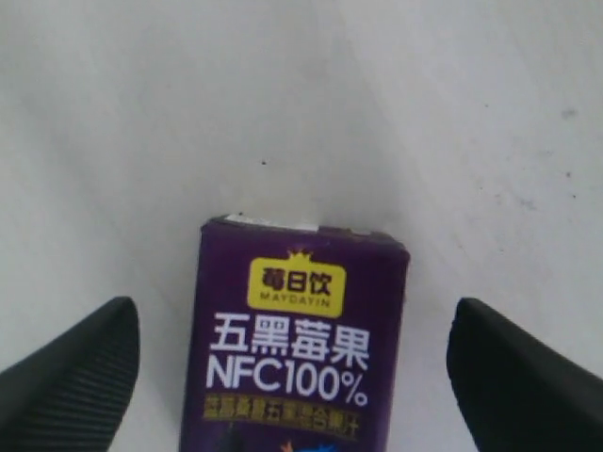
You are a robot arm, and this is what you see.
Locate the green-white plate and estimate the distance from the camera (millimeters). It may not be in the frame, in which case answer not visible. not visible
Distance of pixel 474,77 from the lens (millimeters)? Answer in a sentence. It's roughly 137 mm from the lens.
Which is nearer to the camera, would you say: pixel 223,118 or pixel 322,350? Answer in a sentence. Pixel 322,350 is in front.
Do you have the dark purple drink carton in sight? yes
